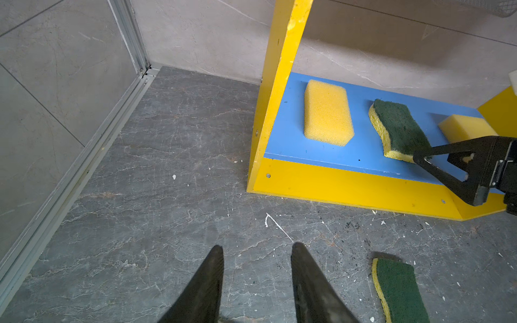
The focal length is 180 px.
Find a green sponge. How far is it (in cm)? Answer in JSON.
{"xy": [394, 274], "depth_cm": 32.0}
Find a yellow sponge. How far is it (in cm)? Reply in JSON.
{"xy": [329, 127], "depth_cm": 27.4}
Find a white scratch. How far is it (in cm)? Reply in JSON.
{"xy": [268, 216], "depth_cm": 36.0}
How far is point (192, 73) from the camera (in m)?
0.55
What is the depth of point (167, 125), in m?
0.43
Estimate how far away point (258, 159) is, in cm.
27.4
